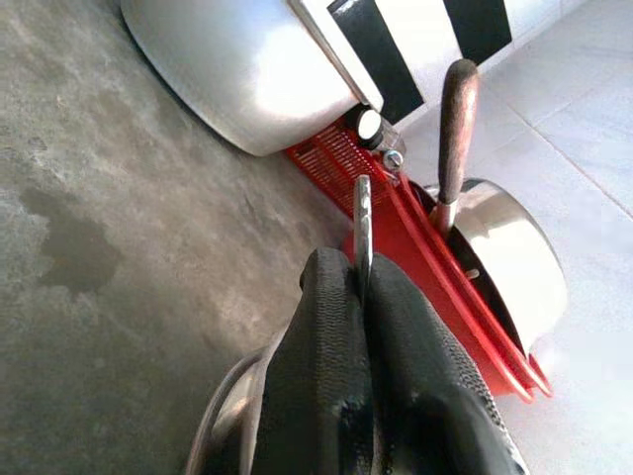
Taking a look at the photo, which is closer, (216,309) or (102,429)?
(102,429)

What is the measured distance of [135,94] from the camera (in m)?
0.256

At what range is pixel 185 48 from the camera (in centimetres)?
28.0

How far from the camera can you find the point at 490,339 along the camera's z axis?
0.323 meters

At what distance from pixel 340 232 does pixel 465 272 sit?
0.672 feet

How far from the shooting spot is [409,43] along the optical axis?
2.313 feet

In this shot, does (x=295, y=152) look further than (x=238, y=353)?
Yes

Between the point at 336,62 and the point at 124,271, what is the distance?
0.644 feet

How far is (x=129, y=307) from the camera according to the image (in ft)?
0.511

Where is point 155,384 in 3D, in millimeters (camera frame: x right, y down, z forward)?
(-60, 56, 147)

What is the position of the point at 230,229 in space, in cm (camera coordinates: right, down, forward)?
(-5.8, -0.2, 26.8)

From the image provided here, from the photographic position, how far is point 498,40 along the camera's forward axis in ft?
2.465

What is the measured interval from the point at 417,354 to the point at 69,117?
198 mm

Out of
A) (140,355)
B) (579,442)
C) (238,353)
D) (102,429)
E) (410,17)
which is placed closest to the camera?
(102,429)

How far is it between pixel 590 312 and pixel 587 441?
15.3 centimetres

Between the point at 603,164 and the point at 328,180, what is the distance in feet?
1.343

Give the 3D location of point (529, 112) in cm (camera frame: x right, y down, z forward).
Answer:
(36.7, -20.9, 69.5)

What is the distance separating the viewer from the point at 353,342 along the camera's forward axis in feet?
0.211

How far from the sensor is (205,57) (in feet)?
0.918

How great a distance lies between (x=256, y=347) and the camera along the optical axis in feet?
0.704

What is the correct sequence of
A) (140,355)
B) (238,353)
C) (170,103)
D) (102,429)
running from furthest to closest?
1. (170,103)
2. (238,353)
3. (140,355)
4. (102,429)

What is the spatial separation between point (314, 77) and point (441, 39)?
21.15 inches

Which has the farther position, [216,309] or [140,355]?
[216,309]
